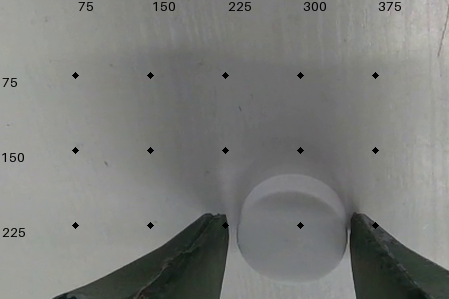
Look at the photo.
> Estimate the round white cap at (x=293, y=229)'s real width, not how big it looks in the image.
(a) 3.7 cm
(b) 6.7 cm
a
